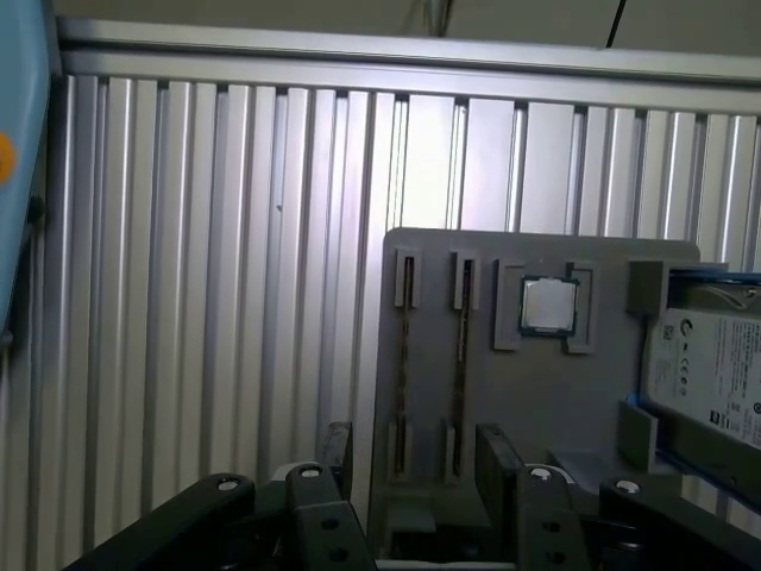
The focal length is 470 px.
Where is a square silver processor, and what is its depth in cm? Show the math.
Pixel: (548, 312)
Edge pixels: (547, 333), (550, 278)
Apparent size = sqrt((550 - 547)**2 + (333 - 278)**2) = 55 px
Real size ~ 3.4 cm
Distance from the camera = focal length * real size / apparent size = 470 * 3.4 / 55 = 29.1 cm
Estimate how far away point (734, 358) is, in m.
0.226
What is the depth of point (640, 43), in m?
0.307
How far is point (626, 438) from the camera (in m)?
0.299
